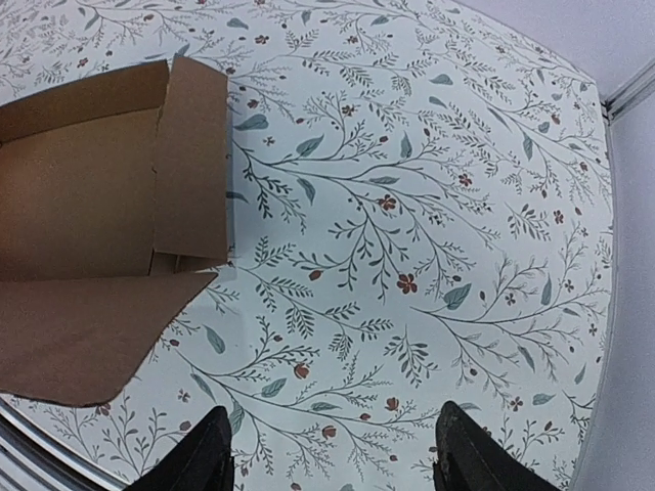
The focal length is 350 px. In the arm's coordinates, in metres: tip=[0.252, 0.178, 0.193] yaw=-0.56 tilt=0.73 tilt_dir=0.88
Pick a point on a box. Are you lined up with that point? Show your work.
Box: pixel (113, 158)
Going straight down, the gripper lands at: (305, 374)
Gap right in the image ~ -0.195 m
Gap up in the image ~ 0.194 m
Image right, in the arm's axes = (cos(yaw), sin(yaw)) = (cos(-0.56), sin(-0.56)) = (0.847, -0.531)
Image up, in the arm's axes = (-sin(yaw), cos(yaw)) = (0.531, 0.847)
Move = gap right * image right + gap up * image up = -0.195 * (0.847, -0.531) + 0.194 * (0.531, 0.847) = (-0.062, 0.268) m
Goal = tip + move = (0.252, 0.178) + (-0.062, 0.268) = (0.190, 0.446) m
Distance to move = sqrt((-0.062)**2 + 0.268**2) = 0.275 m
Lined up (within 0.02 m)? 0.275 >= 0.02, so no
